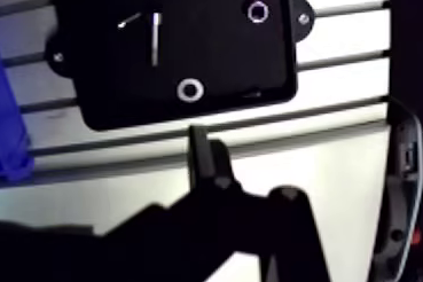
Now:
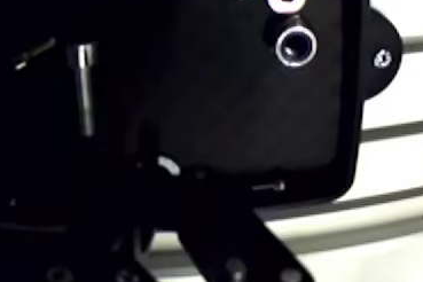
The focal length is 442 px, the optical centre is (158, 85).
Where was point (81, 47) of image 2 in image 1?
[155, 14]
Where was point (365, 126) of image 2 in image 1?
[299, 58]
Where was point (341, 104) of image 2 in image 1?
[285, 44]
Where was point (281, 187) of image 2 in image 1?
[258, 94]
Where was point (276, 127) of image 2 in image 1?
[252, 60]
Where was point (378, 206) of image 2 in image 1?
[321, 116]
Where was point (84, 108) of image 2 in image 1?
[153, 48]
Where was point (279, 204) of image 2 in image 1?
[259, 103]
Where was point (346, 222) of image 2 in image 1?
[303, 128]
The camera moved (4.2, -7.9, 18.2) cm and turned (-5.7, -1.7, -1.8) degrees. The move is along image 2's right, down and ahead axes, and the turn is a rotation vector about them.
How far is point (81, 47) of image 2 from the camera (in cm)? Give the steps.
Same point in image 1: (155, 14)
Lens distortion: small
Corrected for the turn = (155, 14) rotated by (5.7, 1.7, 1.8) degrees = (171, -32)
Parallax in x = 171 − 81 = 90 px
Pixels from centre = 171 − 158 = 13 px
Depth = (focal length × move right − pixels from centre × move ahead) / parallax = (442 × 4.2 − 13 × 18.2) / 90 = (1856.4 − 236.6) / 90 = 1619.8 / 90 = 18.0 cm
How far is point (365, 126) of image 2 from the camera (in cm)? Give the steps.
Same point in image 1: (299, 58)
Lens distortion: too large to triangulate
Estimated depth ≈ 20.9 cm
